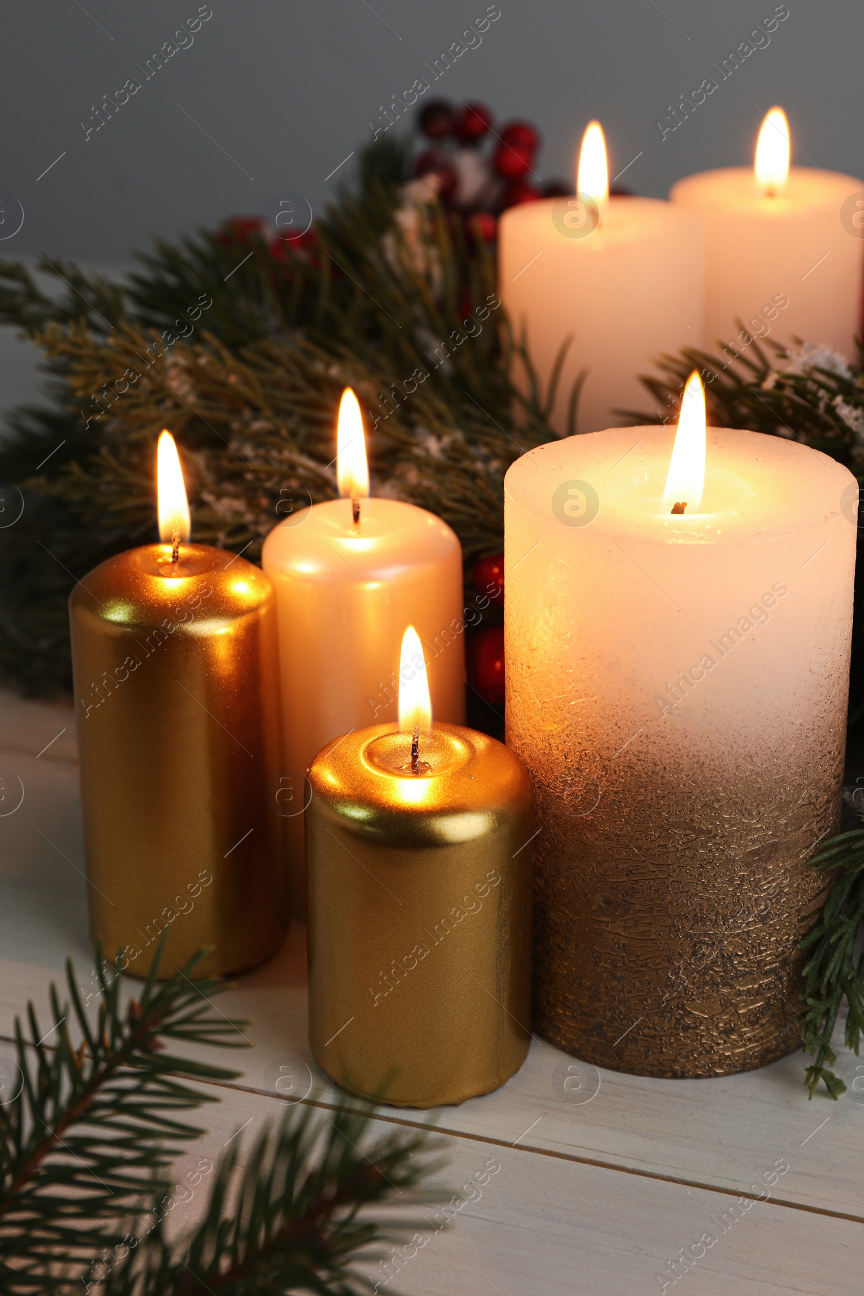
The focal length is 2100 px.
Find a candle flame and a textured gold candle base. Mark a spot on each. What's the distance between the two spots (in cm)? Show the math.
Candle flame: at (688, 451), depth ≈ 46.3 cm
Textured gold candle base: at (420, 914), depth ≈ 46.1 cm
Gap in the image plane ≈ 11.8 cm
Depth gap = 46.3 - 46.1 = 0.2 cm
Total distance = sqrt(gap in the image plane^2 + depth gap^2) = sqrt(11.8^2 + 0.2^2) = 11.8 cm
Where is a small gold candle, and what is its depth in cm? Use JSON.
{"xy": [177, 748], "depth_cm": 50.0}
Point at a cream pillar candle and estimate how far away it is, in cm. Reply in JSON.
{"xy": [359, 619], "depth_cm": 51.3}
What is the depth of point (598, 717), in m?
0.47
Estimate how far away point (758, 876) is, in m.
0.47
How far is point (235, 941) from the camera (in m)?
0.52
